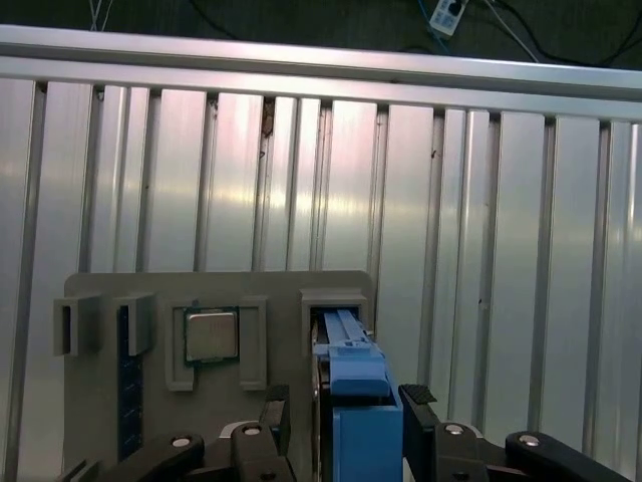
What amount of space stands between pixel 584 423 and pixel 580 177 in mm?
174

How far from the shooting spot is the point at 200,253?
275 millimetres

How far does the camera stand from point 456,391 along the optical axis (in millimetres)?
275

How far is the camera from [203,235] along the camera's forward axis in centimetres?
27.7

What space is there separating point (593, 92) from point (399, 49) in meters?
0.96

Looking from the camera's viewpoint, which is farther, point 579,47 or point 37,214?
point 579,47

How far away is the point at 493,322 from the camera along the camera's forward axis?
0.28 m

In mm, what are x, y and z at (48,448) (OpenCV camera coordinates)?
(-186, 138, 269)

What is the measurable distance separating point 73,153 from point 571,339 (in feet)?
1.22

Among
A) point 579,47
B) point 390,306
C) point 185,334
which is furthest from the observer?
point 579,47

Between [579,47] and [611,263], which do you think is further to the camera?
[579,47]

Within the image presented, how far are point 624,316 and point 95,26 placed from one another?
1387 mm

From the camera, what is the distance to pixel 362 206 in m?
0.28

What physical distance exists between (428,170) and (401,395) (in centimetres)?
18.1

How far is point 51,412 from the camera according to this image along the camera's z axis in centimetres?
27.0

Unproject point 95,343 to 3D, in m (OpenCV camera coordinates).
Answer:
(-0.147, 0.064, 0.260)

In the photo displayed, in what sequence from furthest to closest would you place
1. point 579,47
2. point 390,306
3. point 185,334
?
1. point 579,47
2. point 390,306
3. point 185,334

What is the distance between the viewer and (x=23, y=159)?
0.901 feet

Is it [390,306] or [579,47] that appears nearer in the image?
[390,306]

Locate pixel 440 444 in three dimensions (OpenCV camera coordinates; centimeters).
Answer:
(3.1, 5.0, 10.0)

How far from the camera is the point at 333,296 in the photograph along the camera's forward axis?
0.786 feet

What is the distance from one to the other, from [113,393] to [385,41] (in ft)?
3.77

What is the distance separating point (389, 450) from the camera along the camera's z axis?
115 millimetres
